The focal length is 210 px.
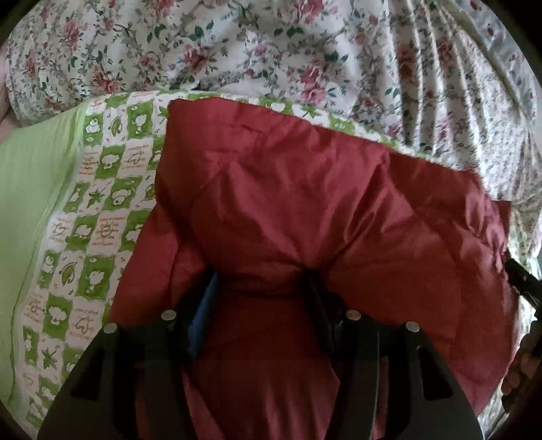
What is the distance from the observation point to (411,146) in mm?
247

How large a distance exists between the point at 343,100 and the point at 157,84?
0.23 meters

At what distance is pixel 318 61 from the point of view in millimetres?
172

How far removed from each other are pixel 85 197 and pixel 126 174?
64mm

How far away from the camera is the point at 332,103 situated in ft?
0.70

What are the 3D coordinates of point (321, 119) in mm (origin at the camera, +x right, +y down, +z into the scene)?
(70, -119, 215)

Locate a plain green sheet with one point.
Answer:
[27, 186]

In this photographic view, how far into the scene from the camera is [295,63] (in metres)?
0.18

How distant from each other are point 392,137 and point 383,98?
65 mm

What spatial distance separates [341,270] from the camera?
11.2cm

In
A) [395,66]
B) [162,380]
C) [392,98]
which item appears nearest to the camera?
[162,380]

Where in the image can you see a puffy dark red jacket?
(305, 190)

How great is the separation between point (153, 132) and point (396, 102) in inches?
12.07

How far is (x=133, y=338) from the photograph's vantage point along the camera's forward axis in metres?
0.06

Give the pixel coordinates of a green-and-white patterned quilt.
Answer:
(88,203)

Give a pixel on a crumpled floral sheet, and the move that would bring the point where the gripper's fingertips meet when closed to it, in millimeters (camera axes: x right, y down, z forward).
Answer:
(271, 51), offset (11, -215, 36)

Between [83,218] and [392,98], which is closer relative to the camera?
[83,218]

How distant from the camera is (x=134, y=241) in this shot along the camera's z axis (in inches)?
6.65

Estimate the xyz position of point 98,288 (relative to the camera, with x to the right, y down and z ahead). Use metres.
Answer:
(-0.148, 0.061, 0.140)

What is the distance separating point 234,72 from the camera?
0.19m

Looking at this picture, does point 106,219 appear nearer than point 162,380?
No
